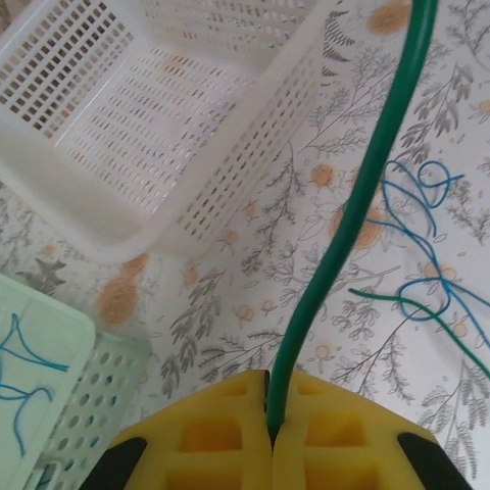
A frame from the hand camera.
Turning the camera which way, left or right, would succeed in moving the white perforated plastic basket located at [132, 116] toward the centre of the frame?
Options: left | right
left
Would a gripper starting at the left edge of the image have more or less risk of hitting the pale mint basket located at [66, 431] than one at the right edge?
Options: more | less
more
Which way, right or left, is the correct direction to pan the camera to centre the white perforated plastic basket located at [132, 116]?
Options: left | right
left
